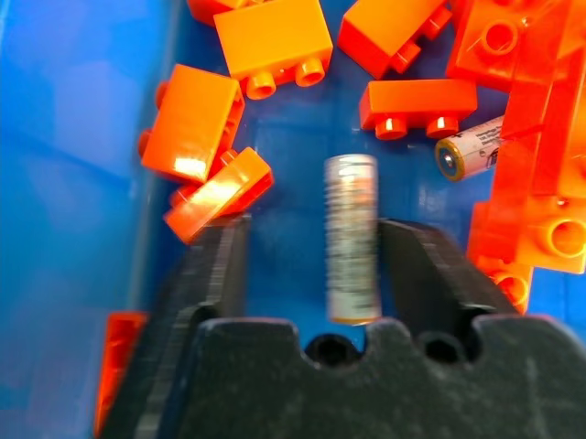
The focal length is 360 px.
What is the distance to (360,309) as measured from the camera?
0.324 feet

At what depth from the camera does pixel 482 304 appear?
6.9 cm

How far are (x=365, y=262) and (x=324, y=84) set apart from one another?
0.200ft

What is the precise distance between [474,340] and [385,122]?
69mm

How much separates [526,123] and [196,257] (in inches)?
3.35

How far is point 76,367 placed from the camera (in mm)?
88

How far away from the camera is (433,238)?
0.091m

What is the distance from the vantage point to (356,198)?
0.103 metres

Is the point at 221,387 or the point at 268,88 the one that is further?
the point at 268,88

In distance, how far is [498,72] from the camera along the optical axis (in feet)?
0.319

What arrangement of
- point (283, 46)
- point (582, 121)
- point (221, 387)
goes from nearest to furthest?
point (221, 387) → point (582, 121) → point (283, 46)

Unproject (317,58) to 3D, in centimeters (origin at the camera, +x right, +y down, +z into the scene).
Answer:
(0.9, -4.9, 10.8)

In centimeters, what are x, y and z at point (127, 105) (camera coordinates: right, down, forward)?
(-4.6, -3.3, 10.3)

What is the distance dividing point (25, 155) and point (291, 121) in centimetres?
7.4

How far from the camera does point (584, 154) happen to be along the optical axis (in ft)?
0.243

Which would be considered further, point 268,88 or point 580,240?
point 268,88

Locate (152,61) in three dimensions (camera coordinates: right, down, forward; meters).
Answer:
(-0.042, -0.049, 0.111)

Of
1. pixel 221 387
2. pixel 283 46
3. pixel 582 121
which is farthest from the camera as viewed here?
pixel 283 46

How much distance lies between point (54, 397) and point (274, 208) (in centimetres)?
7.4

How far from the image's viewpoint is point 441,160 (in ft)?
0.375

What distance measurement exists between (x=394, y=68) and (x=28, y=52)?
98 mm

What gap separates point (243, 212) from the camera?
4.30 inches

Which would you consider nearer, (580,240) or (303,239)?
(580,240)
